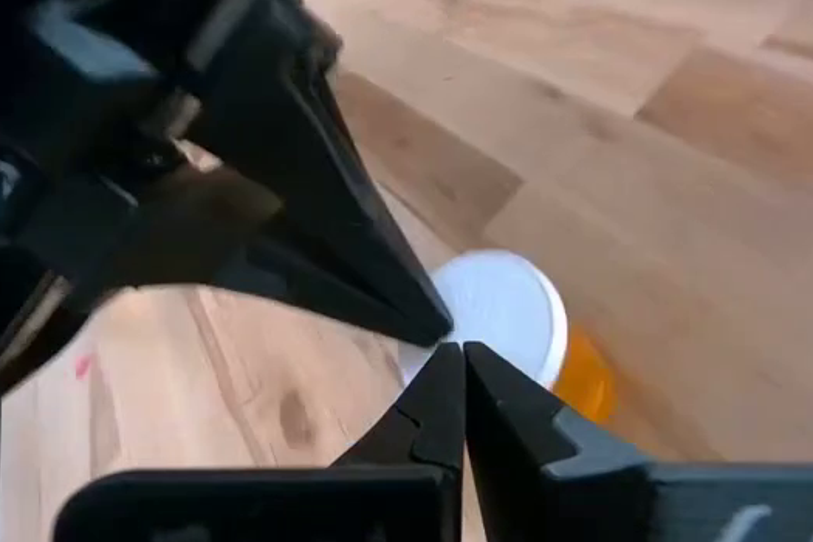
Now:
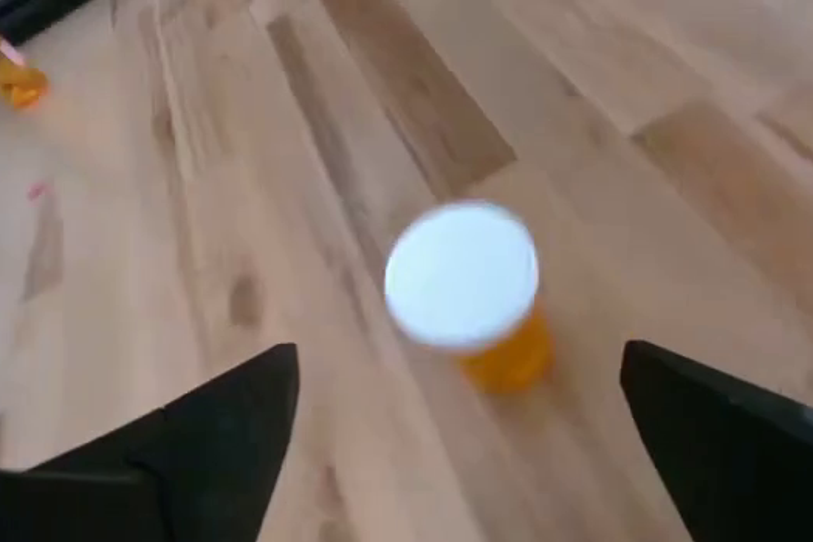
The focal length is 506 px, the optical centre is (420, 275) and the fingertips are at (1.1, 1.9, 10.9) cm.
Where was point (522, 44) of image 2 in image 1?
[491, 67]
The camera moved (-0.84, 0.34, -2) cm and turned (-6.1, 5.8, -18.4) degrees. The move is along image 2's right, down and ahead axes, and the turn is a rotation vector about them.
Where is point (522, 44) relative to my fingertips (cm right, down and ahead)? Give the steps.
In image 1: (491, 67)
Lens distortion: small
Without the rotation = (491, 67) rotated by (6.1, -5.8, 18.4) degrees = (515, 32)
Disparity in y = 32 - 44 = -12 px
Pixels from centre = 32 - 275 = -243 px
Depth = (focal length × move down - pixels from centre × move ahead) / disparity = (506 × 0.34 - (-243) × (-2)) / (-12) = (172.04 - 486) / (-12) = -313.96 / (-12) = 26.2 cm
Right of the camera = (x - centre x) × depth / focal length = (522 - 420) × 26.2 / 506 = 5.3 cm
Down from the camera = (y - centre y) × depth / focal length = (44 - 275) × 26.2 / 506 = -12.0 cm
Offset = (right, down, depth) - fingertips = (5.3, -12.0, 26.2) - (1.1, 1.9, 10.9) = (4.2, -13.9, 15.3) cm
Would closing now pinch that exact spot? no
